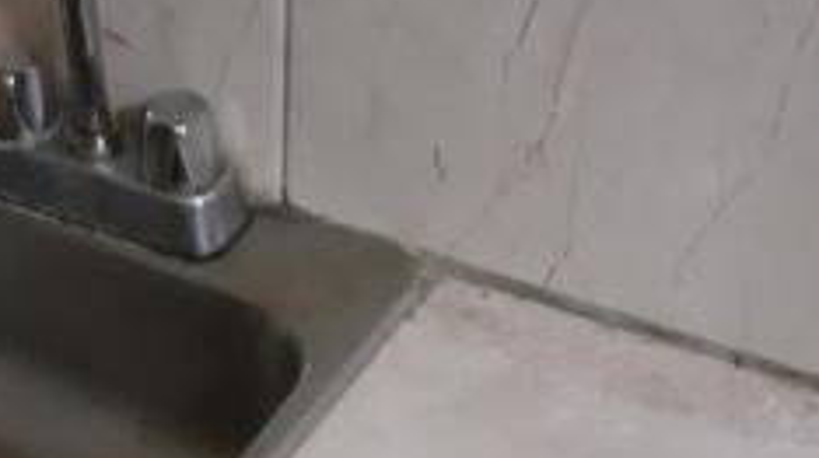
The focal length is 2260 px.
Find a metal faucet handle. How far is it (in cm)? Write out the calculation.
Pixel: (180, 141)
Edges: (166, 92), (190, 190)
Apparent size = sqrt((190 - 166)^2 + (190 - 92)^2) = 101 px
Real size: about 5.1 cm
Distance from the camera = focal length * real size / apparent size = 2260 * 5.1 / 101 = 114.1 cm
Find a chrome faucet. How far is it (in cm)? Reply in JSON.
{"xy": [89, 138], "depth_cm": 118.7}
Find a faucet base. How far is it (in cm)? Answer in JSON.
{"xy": [106, 194], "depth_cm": 118.9}
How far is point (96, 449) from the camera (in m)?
1.254
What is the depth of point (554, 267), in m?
1.132
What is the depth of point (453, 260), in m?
1.161
